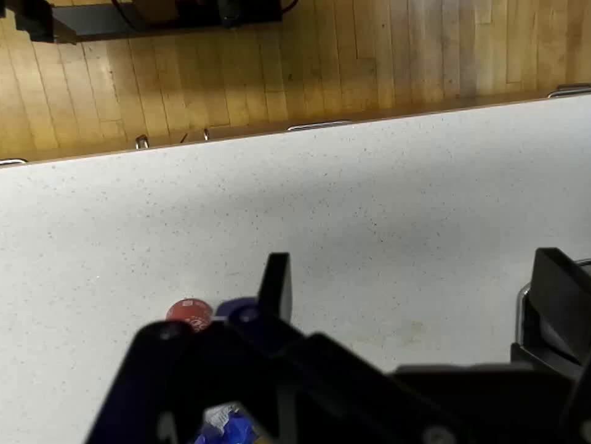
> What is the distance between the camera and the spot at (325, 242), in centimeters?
55.2 centimeters.
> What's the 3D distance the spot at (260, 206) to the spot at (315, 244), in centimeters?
8.3 centimeters.
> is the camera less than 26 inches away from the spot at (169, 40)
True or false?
False.
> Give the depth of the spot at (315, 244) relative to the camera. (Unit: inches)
21.7 inches.
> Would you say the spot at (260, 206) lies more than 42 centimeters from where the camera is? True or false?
True.
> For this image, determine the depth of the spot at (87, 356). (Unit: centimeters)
53.7 centimeters.
